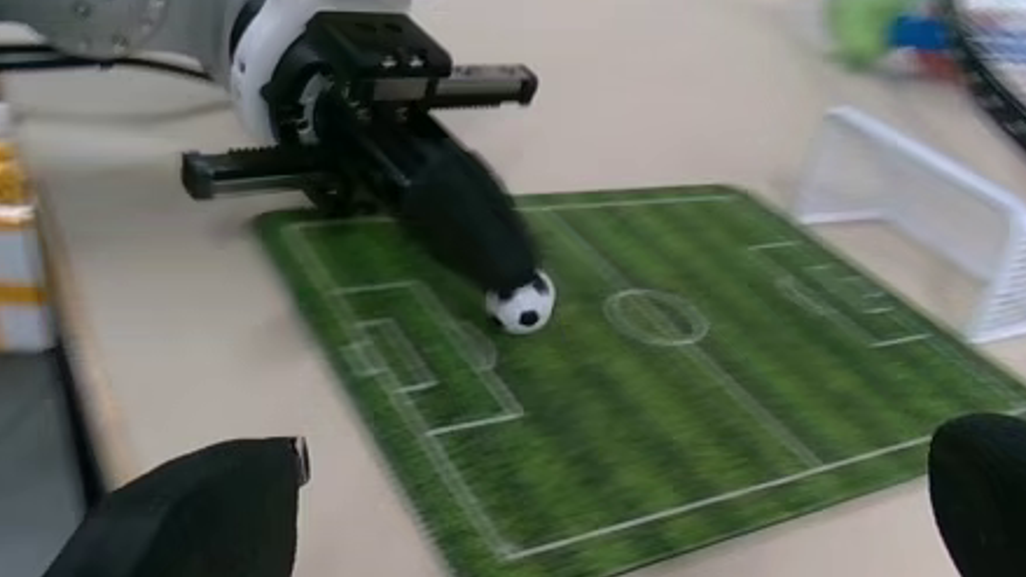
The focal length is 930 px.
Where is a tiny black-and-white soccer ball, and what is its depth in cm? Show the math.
Pixel: (524, 304)
Opposite edges: (495, 319), (555, 294)
Apparent size = √((555 - 495)² + (319 - 294)²) = 65 px
Actual size ≈ 2.0 cm
Depth = focal length · actual size / apparent size = 930 · 2.0 / 65 = 28.6 cm
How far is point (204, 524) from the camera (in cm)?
7.3
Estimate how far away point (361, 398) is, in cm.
25.7
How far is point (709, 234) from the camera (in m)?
0.40
